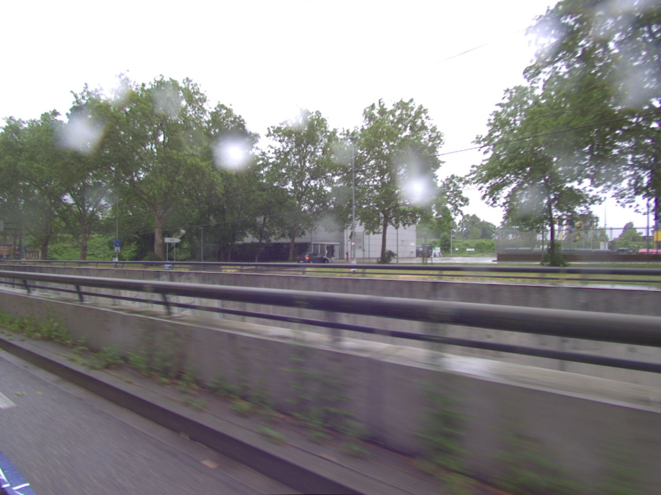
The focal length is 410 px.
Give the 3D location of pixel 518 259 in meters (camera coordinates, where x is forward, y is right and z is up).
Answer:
(46.67, 20.78, -1.29)

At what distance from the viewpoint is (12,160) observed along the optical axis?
59.0 metres

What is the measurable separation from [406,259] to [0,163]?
211 ft

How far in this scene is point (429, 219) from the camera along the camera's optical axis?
33487mm

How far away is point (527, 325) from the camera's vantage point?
945 centimetres

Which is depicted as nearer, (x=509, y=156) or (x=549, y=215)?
(x=509, y=156)

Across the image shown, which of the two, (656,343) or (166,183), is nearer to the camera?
(656,343)

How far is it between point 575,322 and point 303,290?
757 centimetres

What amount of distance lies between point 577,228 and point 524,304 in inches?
1209

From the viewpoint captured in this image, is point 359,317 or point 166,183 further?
point 166,183

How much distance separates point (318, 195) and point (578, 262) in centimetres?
3047

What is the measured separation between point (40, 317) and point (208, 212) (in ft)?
178

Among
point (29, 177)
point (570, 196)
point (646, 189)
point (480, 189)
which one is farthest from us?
point (29, 177)

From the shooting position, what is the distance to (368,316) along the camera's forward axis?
12.0 metres

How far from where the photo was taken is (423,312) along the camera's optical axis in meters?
11.0

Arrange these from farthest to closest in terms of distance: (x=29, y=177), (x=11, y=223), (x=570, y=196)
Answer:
(x=11, y=223), (x=29, y=177), (x=570, y=196)

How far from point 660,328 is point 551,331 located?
1.84 meters

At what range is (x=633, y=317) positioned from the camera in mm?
8309

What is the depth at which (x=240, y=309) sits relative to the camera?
15329 millimetres

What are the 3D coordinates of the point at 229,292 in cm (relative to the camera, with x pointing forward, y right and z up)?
(1576, -393, -169)

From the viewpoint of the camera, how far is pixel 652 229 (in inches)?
1559

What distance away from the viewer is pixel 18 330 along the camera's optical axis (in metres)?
7.07

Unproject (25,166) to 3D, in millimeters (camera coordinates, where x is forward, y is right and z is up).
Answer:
(49451, -37699, 9691)
